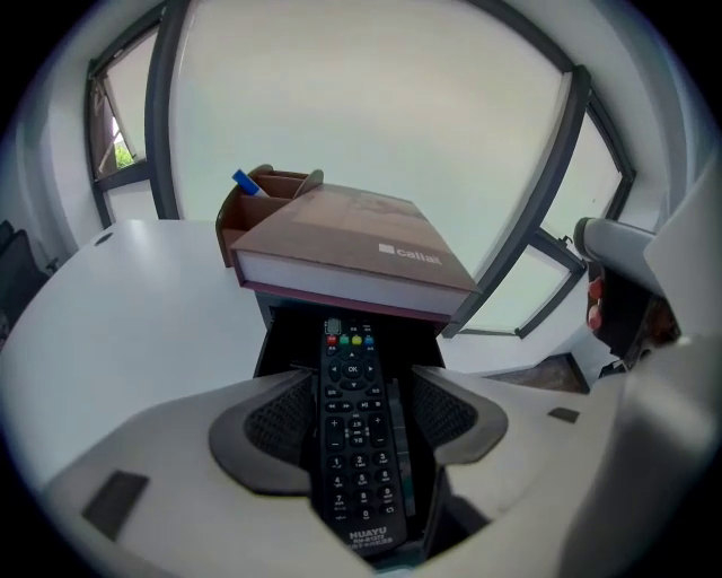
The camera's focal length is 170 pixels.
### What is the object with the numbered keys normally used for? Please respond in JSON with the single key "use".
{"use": "operating a television or similar device from a distance"}

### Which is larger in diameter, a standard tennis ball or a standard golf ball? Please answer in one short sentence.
A standard tennis ball is larger in diameter than a standard golf ball.

### Could you estimate how far the spot at pixel column 498, row 280 is from the camera?
Roughly 79.6 centimetres.

### Check whether the spot at pixel column 304, row 198 lies at a greater depth than the brown book at column 340, row 254.
yep

### What's the depth of the point at column 280, row 340 in this frame?
Somewhere near 11.6 centimetres.

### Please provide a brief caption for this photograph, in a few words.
Robotic gripper at a white desk

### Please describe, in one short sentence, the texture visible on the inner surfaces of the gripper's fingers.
The inner surfaces have a dark, finely textured pattern.

